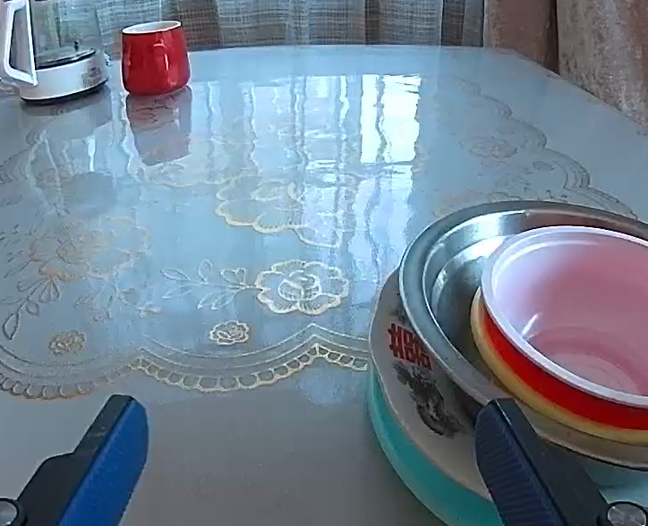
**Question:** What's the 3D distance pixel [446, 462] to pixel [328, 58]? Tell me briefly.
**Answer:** Looks like 756 mm.

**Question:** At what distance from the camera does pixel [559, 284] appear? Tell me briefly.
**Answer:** It's roughly 237 mm from the lens.

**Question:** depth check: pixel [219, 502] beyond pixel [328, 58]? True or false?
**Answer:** False.

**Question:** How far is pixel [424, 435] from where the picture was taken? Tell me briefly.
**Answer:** It's 177 mm away.

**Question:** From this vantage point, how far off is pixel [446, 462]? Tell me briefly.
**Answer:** The depth is 166 mm.

